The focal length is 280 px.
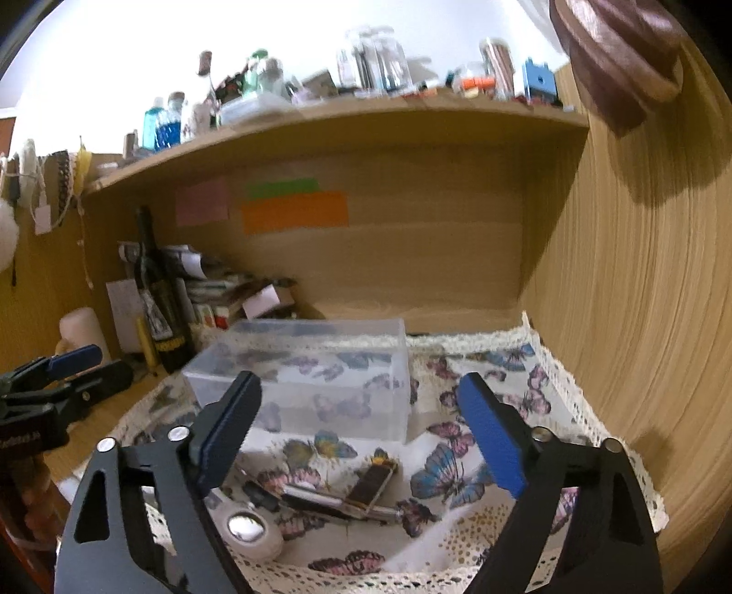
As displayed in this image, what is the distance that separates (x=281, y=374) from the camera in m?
0.404

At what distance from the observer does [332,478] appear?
0.230 m

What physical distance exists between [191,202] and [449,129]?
51.0cm

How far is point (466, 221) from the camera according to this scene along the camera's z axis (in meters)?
0.448

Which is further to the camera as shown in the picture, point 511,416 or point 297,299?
point 297,299

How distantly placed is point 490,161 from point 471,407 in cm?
45.4

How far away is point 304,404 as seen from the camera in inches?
10.54

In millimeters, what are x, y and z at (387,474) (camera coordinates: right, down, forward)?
(26, 154, 218)

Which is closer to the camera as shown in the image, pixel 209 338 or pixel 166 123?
pixel 166 123

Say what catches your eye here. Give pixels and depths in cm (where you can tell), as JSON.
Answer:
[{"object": "brown lighter", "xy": [371, 487], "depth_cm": 19.9}, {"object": "wooden wall", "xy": [641, 320]}]

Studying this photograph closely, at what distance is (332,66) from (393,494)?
644mm

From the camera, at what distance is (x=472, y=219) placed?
44.5 cm

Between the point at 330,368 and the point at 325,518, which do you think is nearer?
the point at 325,518

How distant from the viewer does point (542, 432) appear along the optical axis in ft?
0.220

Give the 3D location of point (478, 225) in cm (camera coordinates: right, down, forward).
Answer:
(20.8, -13.5, 44.7)

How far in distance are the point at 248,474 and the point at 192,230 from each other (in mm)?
499

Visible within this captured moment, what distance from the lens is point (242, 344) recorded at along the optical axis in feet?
1.467

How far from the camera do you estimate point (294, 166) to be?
1.484ft
